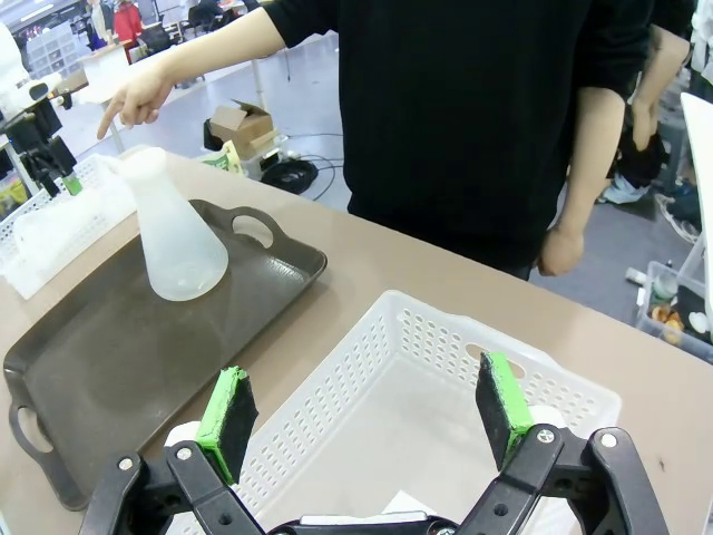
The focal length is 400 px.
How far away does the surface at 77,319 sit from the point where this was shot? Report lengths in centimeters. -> 45.2 centimetres
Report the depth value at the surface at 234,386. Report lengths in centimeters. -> 11.8 centimetres
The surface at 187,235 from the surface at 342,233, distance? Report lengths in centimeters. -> 19.7 centimetres
